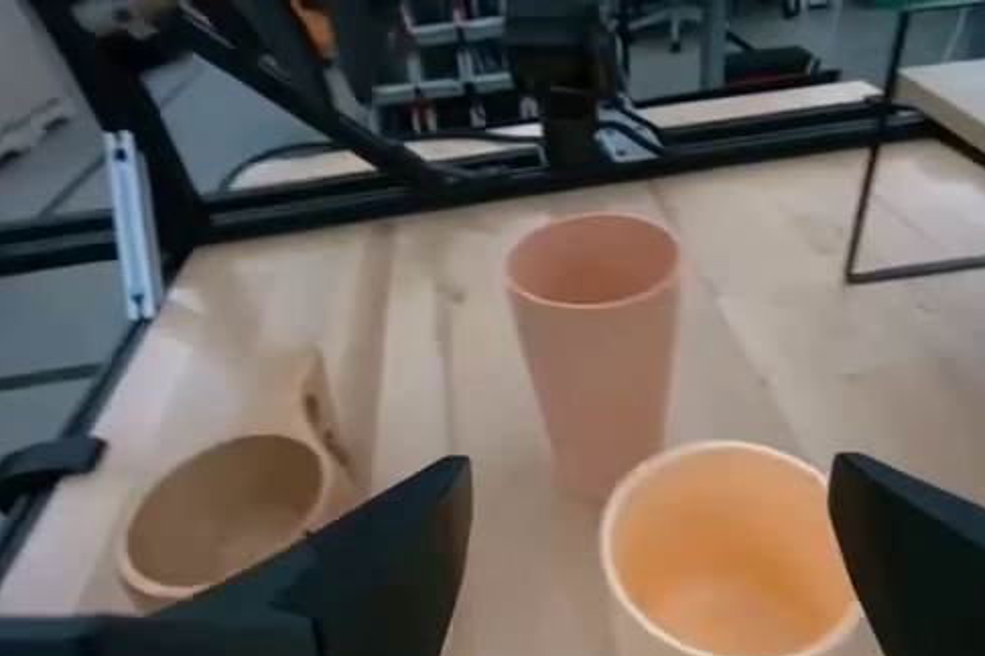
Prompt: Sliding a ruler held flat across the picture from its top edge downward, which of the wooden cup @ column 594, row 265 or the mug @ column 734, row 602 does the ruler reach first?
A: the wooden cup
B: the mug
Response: A: the wooden cup

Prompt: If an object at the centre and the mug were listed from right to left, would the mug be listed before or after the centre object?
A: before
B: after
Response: A: before

